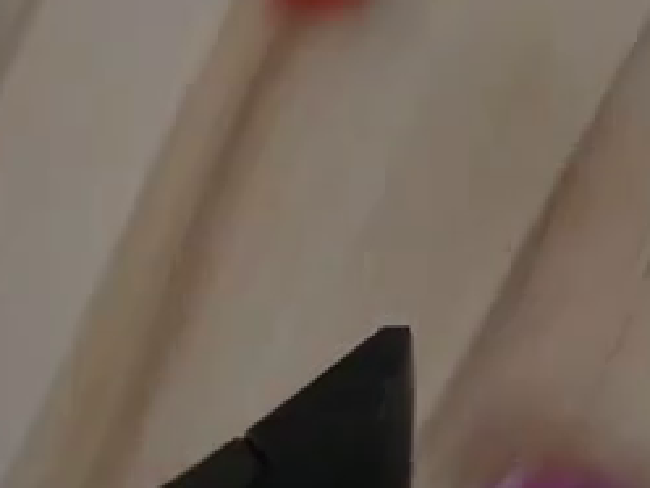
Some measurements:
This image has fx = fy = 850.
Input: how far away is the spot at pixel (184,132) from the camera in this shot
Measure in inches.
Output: Looks like 8.8 inches.
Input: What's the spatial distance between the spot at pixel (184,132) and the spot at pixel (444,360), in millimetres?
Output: 89 millimetres
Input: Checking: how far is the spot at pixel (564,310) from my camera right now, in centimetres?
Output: Its depth is about 21.5 centimetres.
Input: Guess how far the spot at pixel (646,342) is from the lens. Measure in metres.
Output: The spot at pixel (646,342) sits about 0.212 metres away.
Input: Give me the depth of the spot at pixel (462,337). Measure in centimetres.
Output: Estimated at 22.0 centimetres.
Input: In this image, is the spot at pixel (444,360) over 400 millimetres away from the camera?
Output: no
